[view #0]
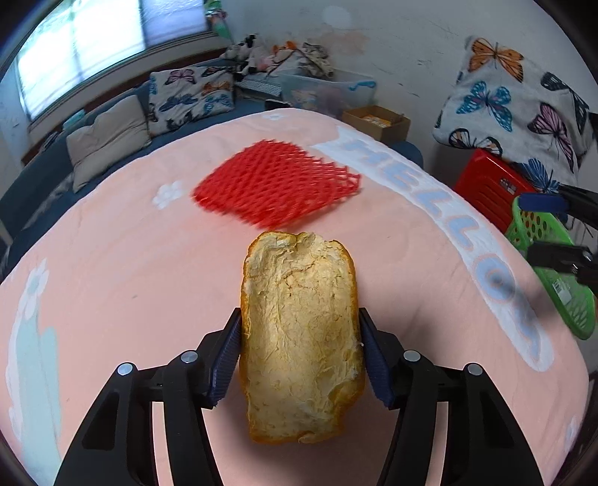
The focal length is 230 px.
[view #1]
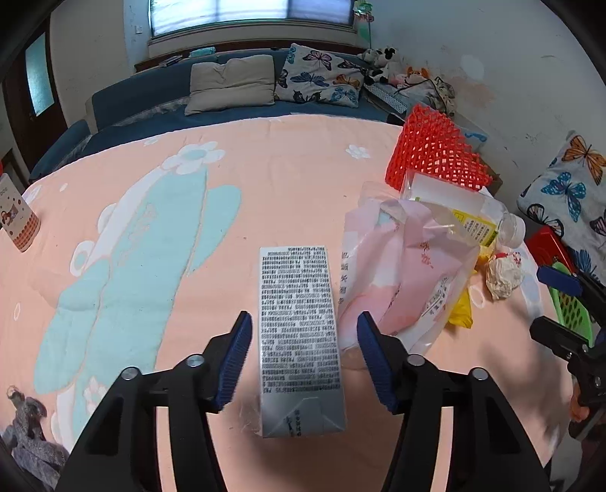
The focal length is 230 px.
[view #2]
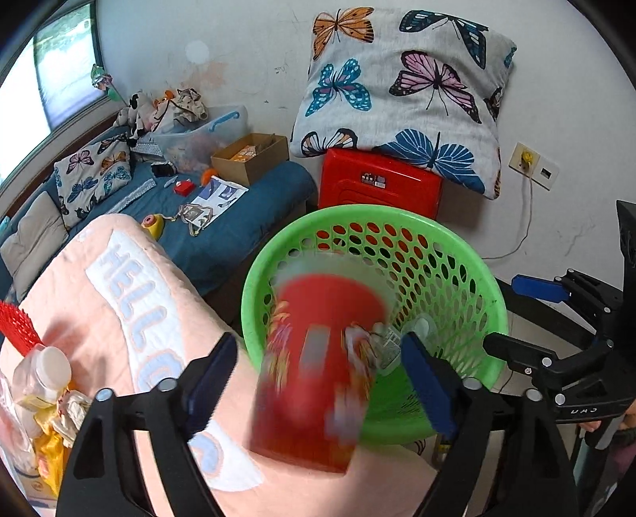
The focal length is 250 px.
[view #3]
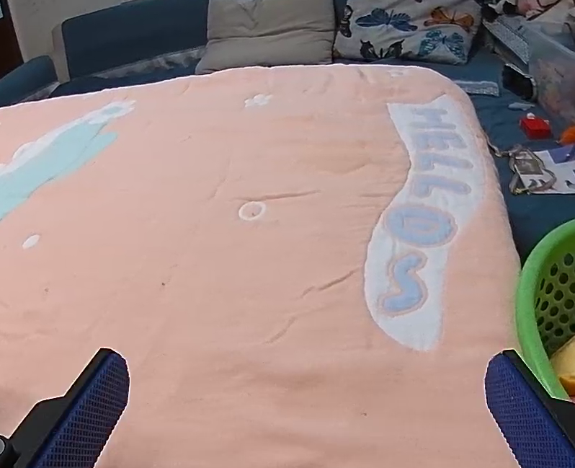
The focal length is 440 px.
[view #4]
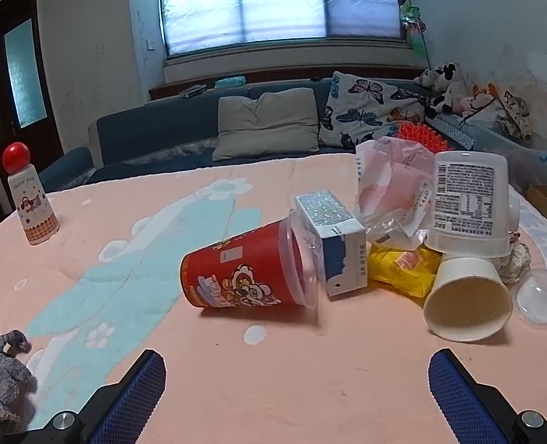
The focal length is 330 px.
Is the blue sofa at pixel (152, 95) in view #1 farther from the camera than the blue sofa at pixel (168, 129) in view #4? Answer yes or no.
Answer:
No.
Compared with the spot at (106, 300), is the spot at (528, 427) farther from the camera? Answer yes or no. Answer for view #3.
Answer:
No.
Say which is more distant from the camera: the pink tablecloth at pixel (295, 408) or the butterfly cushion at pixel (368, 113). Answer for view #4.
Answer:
butterfly cushion
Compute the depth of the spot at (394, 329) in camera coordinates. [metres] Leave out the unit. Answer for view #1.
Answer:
0.13
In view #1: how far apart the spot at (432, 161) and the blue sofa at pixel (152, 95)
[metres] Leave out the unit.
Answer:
1.84
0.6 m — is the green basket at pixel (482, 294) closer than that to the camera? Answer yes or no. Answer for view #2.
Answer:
Yes.
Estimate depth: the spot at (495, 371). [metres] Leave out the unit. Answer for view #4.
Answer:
0.20
